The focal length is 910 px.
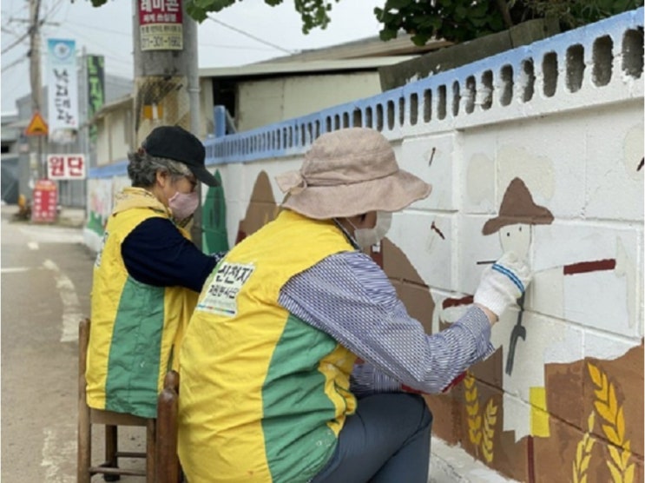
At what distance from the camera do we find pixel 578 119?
2.76m

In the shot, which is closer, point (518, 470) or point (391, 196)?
point (391, 196)

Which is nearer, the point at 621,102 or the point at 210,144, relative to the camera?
the point at 621,102

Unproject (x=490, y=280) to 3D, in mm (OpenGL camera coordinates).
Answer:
(525, -121, -2846)

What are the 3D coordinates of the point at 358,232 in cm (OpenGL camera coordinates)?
(11, 3, -271)

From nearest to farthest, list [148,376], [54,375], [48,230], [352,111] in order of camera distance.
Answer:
[148,376] → [352,111] → [54,375] → [48,230]

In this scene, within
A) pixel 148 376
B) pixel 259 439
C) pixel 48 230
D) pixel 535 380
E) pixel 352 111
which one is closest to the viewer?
pixel 259 439

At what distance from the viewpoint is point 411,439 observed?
9.20 feet

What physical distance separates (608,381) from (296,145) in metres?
3.50

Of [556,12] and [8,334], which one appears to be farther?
[8,334]

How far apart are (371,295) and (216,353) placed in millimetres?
464

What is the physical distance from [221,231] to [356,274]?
544cm

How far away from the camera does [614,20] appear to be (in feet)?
8.30

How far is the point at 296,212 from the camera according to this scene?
2.64 m

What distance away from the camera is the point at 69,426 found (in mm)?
5605

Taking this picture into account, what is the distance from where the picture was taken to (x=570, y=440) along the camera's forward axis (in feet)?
9.27

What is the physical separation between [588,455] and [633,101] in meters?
1.06

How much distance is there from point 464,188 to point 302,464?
1.48 meters

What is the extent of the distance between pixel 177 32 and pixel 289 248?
4.22 m

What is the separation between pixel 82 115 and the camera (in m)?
35.8

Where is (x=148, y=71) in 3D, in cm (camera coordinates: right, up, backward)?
(-124, 121, -650)

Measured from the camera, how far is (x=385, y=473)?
2.79 meters

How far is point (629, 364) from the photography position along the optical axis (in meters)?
2.52
